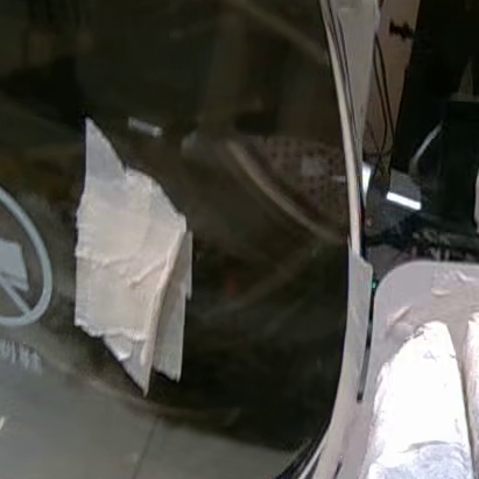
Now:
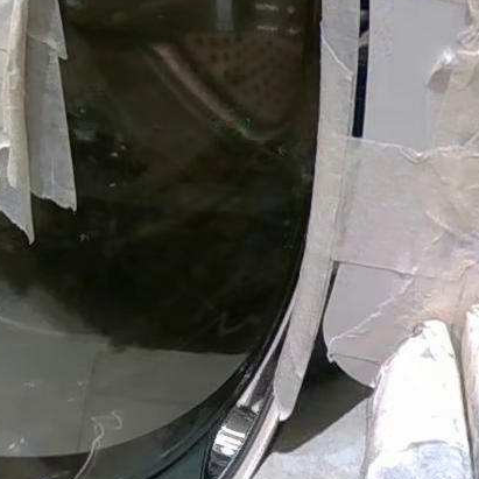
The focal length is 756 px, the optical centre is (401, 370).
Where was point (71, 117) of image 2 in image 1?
[185, 321]
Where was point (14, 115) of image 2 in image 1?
[151, 324]
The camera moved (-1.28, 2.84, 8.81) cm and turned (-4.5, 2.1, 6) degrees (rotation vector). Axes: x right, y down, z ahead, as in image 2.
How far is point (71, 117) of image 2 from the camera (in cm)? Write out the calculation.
Same point in image 1: (185, 321)
Lens distortion: small
Without the rotation = (185, 321) rotated by (4.5, -2.1, -6) degrees = (146, 285)
Disparity in y = 285 − 117 = 168 px
Pixels from centre = 285 − 370 = -85 px
Depth = (focal length × move down − pixels from centre × move ahead) / disparity = (756 × 2.84 − (-85) × 8.81) / 168 = (2147.04 − (-748.85)) / 168 = 2895.89 / 168 = 17.2 cm
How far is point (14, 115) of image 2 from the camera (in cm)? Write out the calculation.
Same point in image 1: (151, 324)
Lens distortion: small
Without the rotation = (151, 324) rotated by (4.5, -2.1, -6) degrees = (111, 292)
Disparity in y = 292 − 115 = 177 px
Pixels from centre = 292 − 370 = -78 px
Depth = (focal length × move down − pixels from centre × move ahead) / disparity = (756 × 2.84 − (-78) × 8.81) / 177 = (2147.04 − (-687.18)) / 177 = 2834.22 / 177 = 16.0 cm
